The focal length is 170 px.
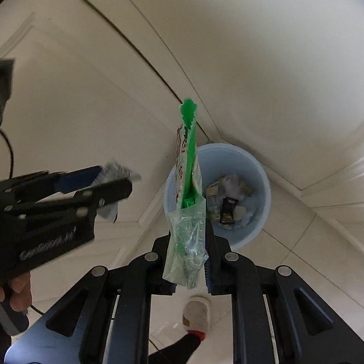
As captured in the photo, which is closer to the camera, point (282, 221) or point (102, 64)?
point (102, 64)

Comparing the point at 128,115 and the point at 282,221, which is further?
the point at 282,221

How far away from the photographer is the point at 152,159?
452mm

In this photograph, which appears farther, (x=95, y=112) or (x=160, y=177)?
(x=160, y=177)

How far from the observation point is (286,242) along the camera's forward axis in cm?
48.2

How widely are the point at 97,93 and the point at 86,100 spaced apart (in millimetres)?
21

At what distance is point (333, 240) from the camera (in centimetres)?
40.2

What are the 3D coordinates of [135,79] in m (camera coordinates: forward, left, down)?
(0.264, 0.086, -0.184)

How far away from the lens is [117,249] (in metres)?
0.59

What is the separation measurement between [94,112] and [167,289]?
0.949 ft

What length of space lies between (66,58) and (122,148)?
22.8 cm

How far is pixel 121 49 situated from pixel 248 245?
638 millimetres

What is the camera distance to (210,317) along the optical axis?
0.52m

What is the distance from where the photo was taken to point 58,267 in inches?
15.20

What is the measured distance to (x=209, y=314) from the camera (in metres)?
0.53

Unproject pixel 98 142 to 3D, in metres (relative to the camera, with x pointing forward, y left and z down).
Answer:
(0.299, 0.160, -0.076)

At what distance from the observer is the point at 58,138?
0.23 meters

